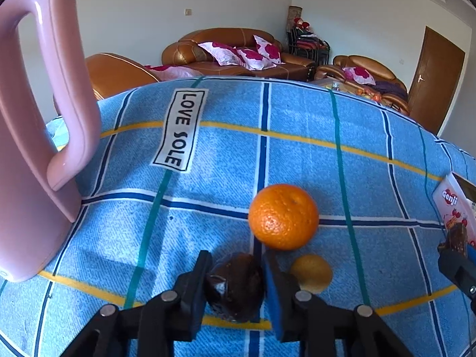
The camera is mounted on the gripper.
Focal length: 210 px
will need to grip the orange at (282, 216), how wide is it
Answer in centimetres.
approximately 4.6 centimetres

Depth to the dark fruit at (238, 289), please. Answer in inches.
approximately 3.6 inches

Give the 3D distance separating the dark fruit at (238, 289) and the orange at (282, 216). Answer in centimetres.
approximately 5.1 centimetres

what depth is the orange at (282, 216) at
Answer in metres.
approximately 0.120 metres

